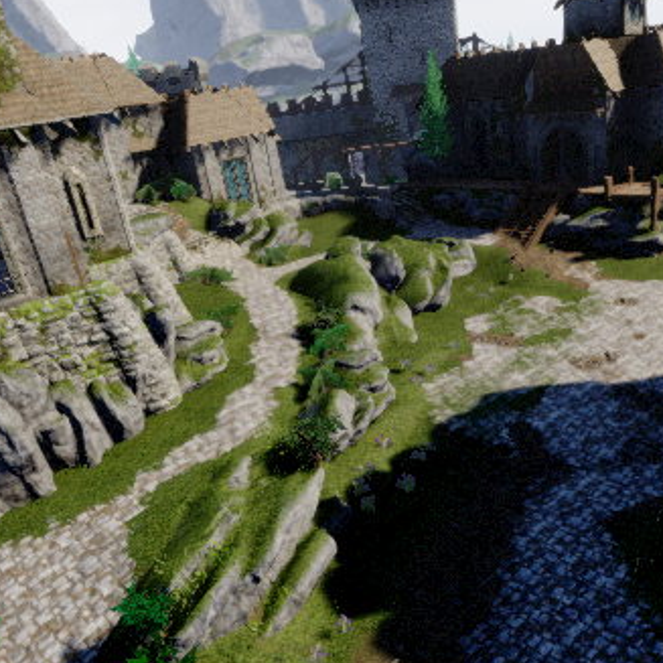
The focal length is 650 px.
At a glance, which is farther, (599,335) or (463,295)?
(463,295)

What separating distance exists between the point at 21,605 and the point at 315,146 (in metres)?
59.4

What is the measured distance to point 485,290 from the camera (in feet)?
123

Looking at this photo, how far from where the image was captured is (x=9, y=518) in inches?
820

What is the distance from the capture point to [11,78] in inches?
866

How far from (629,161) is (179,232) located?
3090cm

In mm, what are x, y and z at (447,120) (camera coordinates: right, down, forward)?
(10050, -17885, 53988)

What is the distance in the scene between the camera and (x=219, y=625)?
1613 cm

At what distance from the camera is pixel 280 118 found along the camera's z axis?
72100mm

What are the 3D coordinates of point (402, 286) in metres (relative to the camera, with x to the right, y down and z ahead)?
(4.26, -2.59, 36.77)

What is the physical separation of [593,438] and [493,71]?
36407mm

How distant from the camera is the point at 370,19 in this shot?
218 feet

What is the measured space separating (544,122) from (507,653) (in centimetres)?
3786

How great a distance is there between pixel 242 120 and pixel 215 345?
25.2m

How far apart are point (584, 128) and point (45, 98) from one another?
32571mm

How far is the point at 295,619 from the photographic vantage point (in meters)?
17.3

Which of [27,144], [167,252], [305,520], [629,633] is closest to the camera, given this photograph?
[629,633]

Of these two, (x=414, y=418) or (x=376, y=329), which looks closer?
(x=414, y=418)

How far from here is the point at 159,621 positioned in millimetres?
15138

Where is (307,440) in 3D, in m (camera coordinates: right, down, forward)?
(-0.65, 3.52, 21.20)

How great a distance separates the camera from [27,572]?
737 inches

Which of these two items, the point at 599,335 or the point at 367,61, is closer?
the point at 599,335

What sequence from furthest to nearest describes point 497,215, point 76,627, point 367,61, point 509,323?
point 367,61
point 497,215
point 509,323
point 76,627
